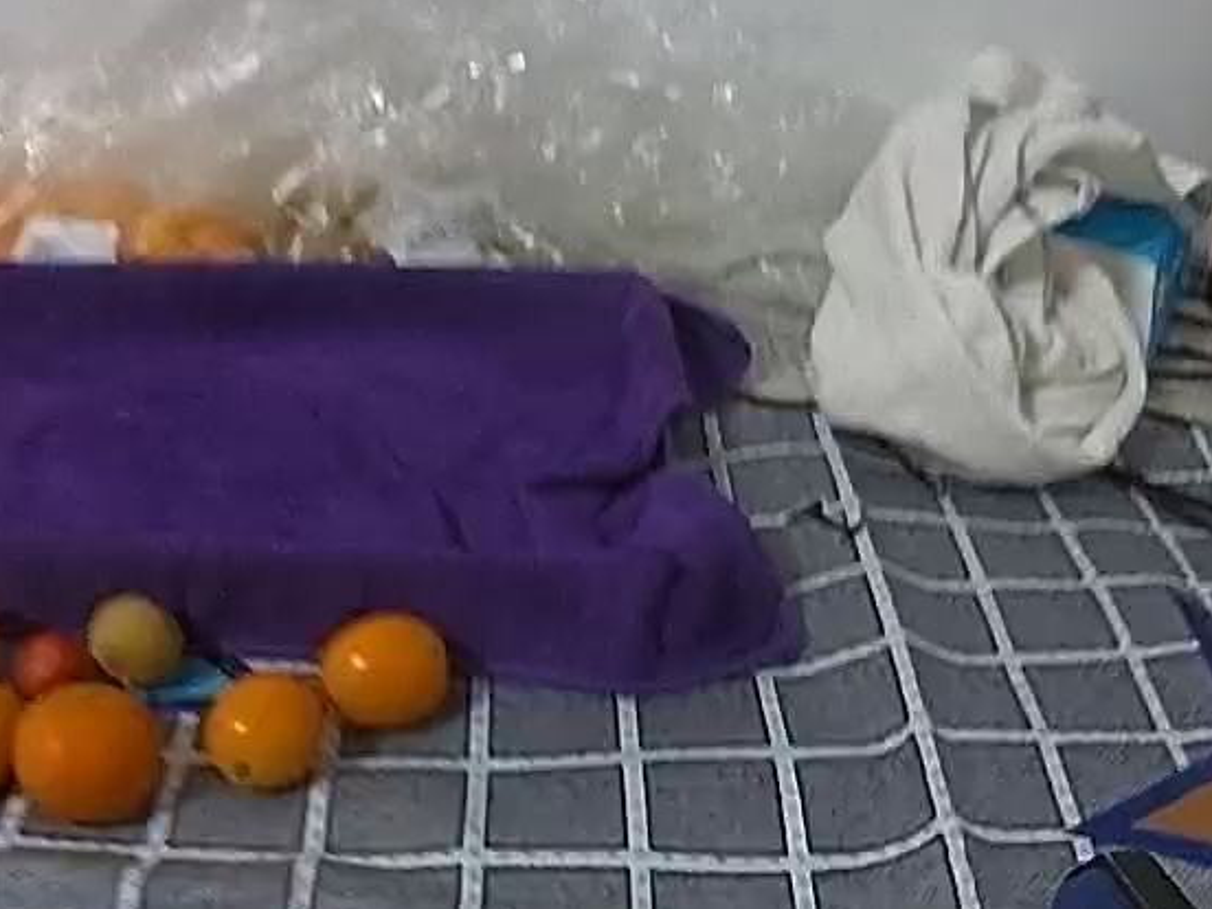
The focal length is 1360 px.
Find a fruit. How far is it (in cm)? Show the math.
Pixel: (60, 716)
Edge pixels: (87, 681), (87, 828)
Span in pixels = 828 − 681 = 147 px
Actual span ≈ 4.0 cm
Distance from the camera = focal length × actual span / span in pixels = 1360 × 4.0 / 147 = 37.0 cm
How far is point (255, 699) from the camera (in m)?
0.36
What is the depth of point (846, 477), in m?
0.48
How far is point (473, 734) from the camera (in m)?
0.39
